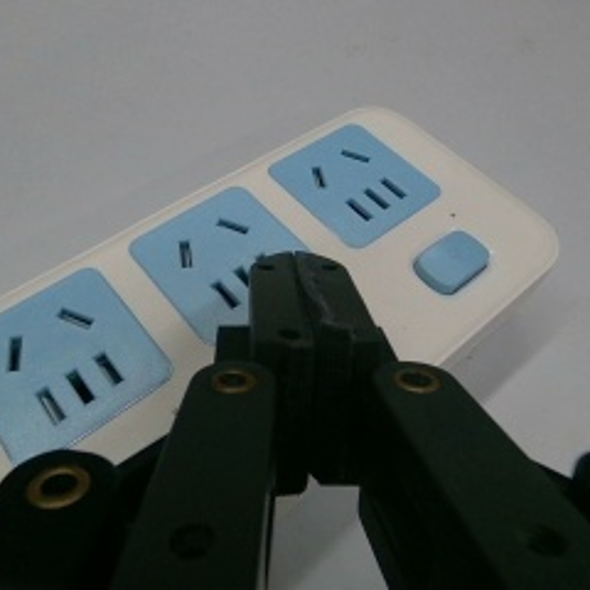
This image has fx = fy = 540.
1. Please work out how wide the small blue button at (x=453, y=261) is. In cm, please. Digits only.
1.2
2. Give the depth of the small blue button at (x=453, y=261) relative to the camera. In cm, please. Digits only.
12.4
